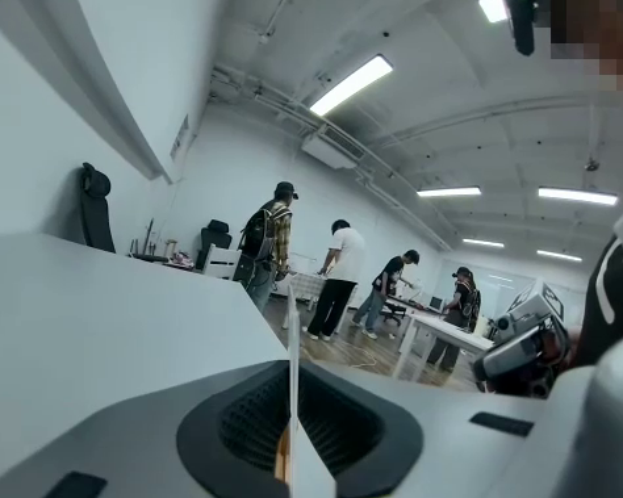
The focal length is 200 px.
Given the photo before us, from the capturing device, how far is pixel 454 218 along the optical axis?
5073 millimetres

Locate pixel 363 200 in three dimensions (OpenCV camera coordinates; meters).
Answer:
(1.077, -1.014, 4.075)

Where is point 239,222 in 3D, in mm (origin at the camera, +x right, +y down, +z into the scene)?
(-1080, -414, 2897)

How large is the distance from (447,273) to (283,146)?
219.42 inches

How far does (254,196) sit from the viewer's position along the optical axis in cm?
296.3

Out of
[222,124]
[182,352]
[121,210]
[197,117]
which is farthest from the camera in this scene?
[222,124]

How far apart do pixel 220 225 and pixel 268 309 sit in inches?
55.43

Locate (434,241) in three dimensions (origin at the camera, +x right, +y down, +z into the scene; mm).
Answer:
(3706, -292, 5589)

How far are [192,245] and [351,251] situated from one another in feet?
7.14

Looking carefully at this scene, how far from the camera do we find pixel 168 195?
2.26 metres

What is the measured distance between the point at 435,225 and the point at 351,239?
4222 millimetres

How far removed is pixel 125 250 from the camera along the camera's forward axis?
1447mm

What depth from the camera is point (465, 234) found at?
16.989 feet

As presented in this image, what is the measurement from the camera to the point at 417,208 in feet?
15.25

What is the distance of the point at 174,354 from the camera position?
0.796ft

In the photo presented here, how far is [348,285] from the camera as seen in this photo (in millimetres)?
2202

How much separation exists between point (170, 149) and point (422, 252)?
238.84 inches

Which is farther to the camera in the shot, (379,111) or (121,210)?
(379,111)

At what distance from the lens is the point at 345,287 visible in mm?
2182

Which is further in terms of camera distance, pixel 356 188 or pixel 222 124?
pixel 356 188

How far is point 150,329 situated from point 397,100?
124.41 inches

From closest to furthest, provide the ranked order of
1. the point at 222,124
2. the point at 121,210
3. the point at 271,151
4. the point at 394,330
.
the point at 121,210
the point at 222,124
the point at 271,151
the point at 394,330

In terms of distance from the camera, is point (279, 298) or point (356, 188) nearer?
point (279, 298)
